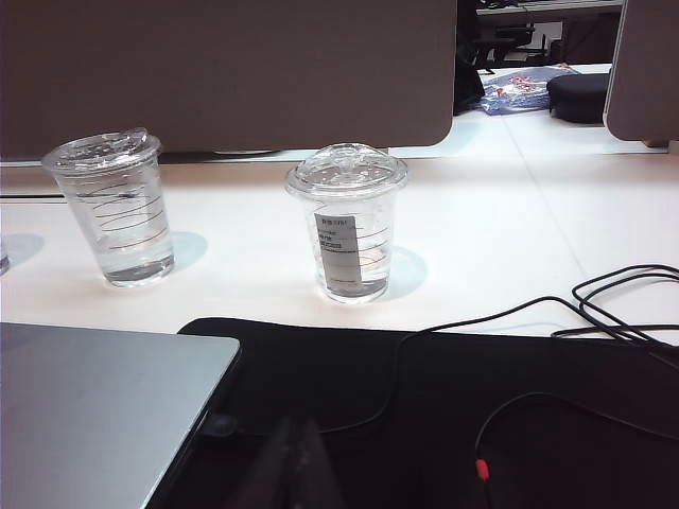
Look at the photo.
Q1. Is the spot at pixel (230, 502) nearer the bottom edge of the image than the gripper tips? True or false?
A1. true

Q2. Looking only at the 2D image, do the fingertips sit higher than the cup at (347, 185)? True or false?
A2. false

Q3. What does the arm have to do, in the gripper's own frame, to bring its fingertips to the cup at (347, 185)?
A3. 0.005 m right; 0.056 m down; 0.256 m forward

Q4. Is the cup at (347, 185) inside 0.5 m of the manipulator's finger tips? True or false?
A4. true

